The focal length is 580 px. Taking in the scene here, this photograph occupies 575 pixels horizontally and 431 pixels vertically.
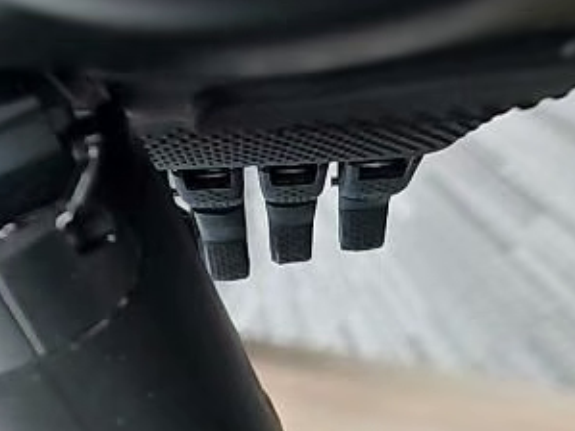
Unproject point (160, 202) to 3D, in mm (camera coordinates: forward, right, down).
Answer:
(65, -14, -1)

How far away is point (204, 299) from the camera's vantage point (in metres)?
0.070

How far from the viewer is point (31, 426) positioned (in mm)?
59

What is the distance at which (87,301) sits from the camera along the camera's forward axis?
5.9 cm

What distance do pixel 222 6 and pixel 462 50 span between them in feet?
0.072

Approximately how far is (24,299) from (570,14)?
2.22 inches

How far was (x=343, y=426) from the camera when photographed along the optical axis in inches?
6.52

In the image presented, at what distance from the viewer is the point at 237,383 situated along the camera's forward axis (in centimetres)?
7.1

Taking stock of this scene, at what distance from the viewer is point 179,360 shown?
6.5 cm

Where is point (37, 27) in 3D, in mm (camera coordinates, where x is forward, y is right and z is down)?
(49, -21, -15)

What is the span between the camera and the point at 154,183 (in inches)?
2.55

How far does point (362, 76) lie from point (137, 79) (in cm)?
2.1

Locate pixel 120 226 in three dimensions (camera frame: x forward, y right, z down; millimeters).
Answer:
(60, -18, 1)

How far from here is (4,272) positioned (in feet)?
0.180

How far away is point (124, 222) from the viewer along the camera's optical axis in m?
0.060

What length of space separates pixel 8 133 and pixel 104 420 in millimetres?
31
